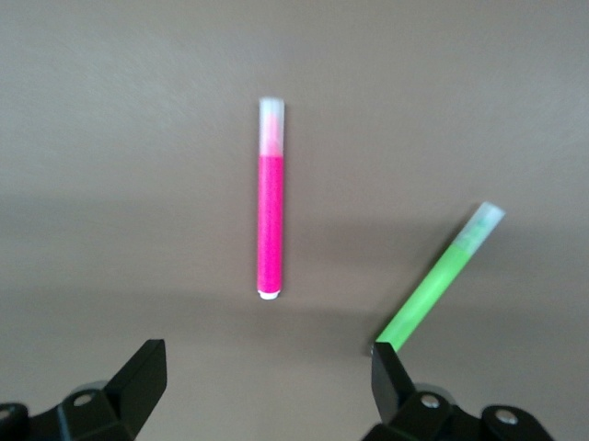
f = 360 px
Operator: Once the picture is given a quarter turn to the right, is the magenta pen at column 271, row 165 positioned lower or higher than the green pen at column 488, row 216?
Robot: higher
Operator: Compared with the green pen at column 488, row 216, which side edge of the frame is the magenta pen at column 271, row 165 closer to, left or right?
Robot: left
